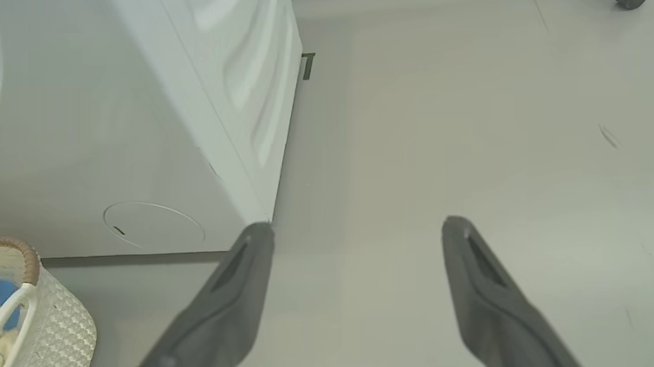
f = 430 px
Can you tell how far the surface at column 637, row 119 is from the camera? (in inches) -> 22.0
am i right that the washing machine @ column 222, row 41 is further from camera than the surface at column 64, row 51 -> yes
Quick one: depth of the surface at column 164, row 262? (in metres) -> 0.563
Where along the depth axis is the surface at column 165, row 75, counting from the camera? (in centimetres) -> 32.6
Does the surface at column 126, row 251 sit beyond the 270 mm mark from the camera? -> yes
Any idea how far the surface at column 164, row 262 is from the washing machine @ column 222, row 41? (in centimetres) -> 29.3
